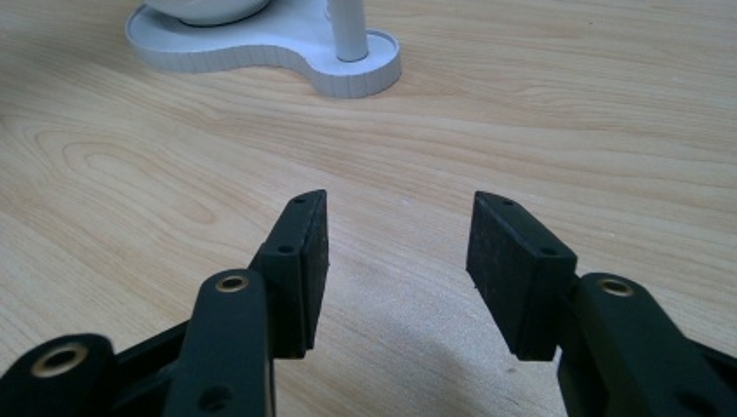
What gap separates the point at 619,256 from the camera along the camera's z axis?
5.59 inches

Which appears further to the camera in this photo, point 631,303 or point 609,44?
point 609,44

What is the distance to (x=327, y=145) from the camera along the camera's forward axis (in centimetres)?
19.9

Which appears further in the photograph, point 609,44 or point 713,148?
point 609,44

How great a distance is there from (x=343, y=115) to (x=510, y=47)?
4.94 inches

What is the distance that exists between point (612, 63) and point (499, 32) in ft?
0.249

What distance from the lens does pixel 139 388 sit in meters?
0.060

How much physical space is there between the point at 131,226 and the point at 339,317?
0.360 ft

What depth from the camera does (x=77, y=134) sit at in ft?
0.744

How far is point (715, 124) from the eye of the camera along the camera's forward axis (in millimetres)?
184

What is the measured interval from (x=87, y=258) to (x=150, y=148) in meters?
0.073

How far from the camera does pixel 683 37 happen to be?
0.240m

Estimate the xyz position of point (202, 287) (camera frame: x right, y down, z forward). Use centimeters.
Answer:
(-3.0, 1.5, 6.9)

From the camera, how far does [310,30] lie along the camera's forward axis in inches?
10.13

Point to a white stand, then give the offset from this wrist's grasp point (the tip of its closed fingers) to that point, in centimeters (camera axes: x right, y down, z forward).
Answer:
[285,52], offset (-6.3, -10.9, 13.6)

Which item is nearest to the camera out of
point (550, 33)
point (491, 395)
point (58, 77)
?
point (491, 395)

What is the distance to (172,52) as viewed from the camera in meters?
0.258

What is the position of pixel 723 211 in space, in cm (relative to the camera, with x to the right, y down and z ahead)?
(14.3, 0.1, 15.1)
